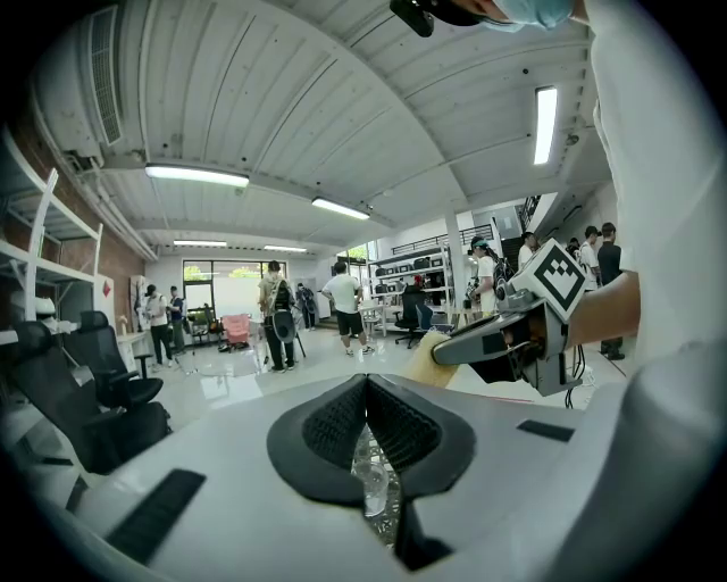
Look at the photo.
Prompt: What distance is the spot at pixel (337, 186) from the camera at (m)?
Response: The image puts the spot at pixel (337, 186) at a depth of 2.59 m.

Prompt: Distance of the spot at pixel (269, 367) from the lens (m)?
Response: The distance from the camera to the spot at pixel (269, 367) comes out to 2.39 m.

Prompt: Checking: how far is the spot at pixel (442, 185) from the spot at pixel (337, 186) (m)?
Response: distance from the spot at pixel (442, 185) to the spot at pixel (337, 186) is roughly 1.86 m

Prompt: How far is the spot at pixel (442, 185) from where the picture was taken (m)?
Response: Relative to the camera, the spot at pixel (442, 185) sits at a depth of 2.66 m.

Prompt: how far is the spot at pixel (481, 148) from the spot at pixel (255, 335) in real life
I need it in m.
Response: Measured point to point, the spot at pixel (255, 335) and the spot at pixel (481, 148) are 4.39 m apart.

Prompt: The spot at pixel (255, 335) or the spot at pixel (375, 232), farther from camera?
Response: Comparing the spot at pixel (375, 232) and the spot at pixel (255, 335), the more distant object is the spot at pixel (375, 232).

